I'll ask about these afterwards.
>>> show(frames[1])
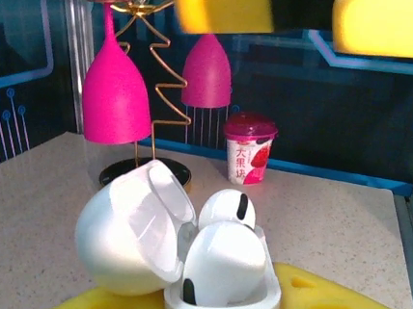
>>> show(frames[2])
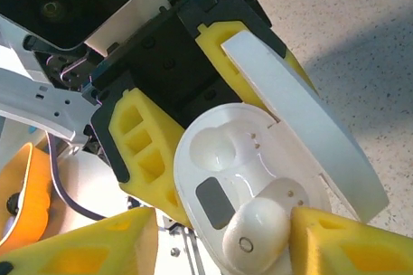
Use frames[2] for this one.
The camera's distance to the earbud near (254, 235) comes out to 8.8 cm.
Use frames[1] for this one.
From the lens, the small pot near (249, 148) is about 62.6 cm away.
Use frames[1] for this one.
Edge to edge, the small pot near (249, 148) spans 7.5 cm.
